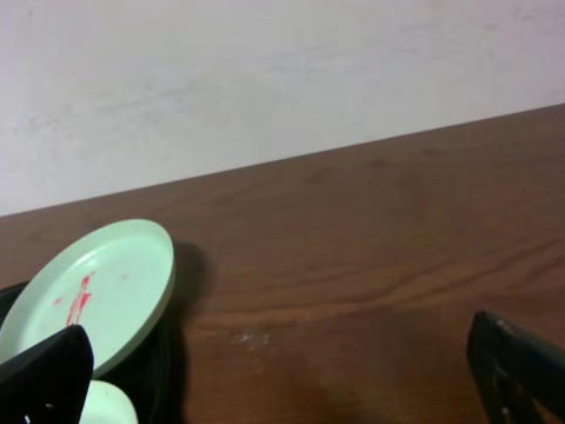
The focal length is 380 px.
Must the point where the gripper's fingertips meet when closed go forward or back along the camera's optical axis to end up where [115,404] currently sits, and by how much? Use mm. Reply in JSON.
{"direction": "forward", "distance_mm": 154}

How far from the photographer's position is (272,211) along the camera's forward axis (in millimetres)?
488

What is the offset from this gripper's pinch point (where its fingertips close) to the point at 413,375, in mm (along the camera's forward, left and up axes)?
(168, -93, -77)

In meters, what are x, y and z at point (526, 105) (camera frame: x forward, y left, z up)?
(0.588, -0.370, 0.162)

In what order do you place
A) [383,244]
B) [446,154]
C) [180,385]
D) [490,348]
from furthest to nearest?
[446,154]
[383,244]
[180,385]
[490,348]

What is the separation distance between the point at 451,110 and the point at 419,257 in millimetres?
327

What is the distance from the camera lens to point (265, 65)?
0.55 m

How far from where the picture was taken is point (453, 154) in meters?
0.52

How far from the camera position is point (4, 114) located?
570 millimetres

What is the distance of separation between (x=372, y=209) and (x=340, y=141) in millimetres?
194

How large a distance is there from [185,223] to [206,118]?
176mm

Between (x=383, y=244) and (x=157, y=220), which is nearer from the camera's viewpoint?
(x=383, y=244)

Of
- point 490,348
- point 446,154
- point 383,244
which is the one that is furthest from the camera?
point 446,154

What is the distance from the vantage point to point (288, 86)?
0.56m

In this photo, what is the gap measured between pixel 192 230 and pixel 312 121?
252 millimetres

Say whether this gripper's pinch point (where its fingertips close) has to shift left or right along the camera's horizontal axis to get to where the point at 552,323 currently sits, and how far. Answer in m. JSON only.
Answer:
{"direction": "right", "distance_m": 0.195}

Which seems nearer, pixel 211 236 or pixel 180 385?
pixel 180 385

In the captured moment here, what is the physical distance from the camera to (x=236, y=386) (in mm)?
281

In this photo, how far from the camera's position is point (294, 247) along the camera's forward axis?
0.41 m

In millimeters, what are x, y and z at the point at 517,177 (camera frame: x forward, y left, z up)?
(442, -267, 40)

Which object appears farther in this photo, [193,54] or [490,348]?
[193,54]

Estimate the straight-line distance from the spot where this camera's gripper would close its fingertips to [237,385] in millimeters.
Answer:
212

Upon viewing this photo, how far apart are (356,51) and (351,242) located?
0.30 m

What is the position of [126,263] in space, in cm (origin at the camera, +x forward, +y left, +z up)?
(39.3, 16.3, -5.3)

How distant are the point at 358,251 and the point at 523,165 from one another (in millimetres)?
242

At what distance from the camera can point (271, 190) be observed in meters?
0.54

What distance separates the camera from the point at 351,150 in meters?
0.60
